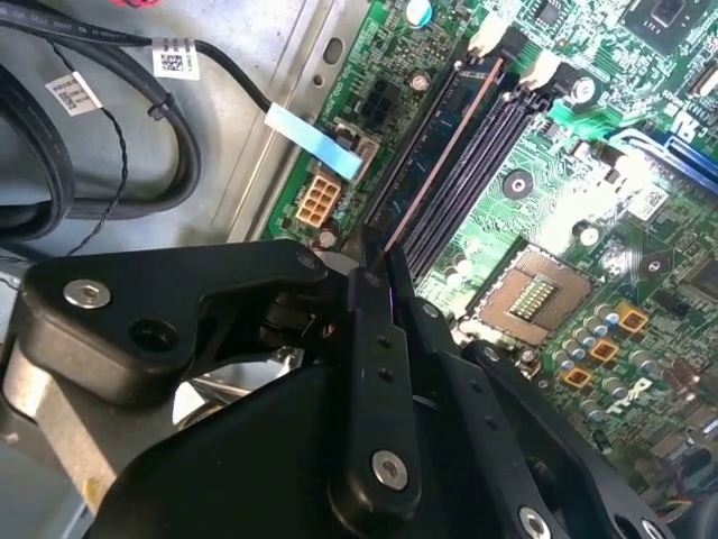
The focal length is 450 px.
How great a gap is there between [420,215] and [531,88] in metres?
0.057

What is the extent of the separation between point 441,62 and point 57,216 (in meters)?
0.148

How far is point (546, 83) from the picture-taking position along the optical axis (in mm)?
140

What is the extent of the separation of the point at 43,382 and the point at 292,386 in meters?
0.038

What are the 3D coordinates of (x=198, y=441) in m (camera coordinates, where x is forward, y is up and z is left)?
(0.062, -0.024, 0.022)

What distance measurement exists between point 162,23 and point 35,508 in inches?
6.93

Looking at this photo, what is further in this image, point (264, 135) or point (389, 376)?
point (264, 135)

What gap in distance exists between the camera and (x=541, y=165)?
169mm

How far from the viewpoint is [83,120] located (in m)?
0.170

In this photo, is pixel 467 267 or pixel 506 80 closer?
pixel 506 80

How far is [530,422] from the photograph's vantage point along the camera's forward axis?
0.318 feet

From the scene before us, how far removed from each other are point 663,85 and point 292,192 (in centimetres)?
14.0

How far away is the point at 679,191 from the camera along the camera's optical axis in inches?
6.88

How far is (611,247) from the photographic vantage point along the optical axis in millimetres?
186

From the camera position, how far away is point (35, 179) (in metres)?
0.177

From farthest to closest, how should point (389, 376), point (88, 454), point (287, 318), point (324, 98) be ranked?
point (324, 98), point (287, 318), point (389, 376), point (88, 454)

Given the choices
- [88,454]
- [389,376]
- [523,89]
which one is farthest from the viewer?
[523,89]

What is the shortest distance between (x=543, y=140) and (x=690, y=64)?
0.054 m

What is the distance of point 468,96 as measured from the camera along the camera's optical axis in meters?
0.152

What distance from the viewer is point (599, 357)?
202mm

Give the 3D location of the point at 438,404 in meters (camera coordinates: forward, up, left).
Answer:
(0.089, -0.027, -0.016)

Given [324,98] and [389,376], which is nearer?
[389,376]

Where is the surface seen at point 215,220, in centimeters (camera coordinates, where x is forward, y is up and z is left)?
(19.1, 2.1, 6.1)
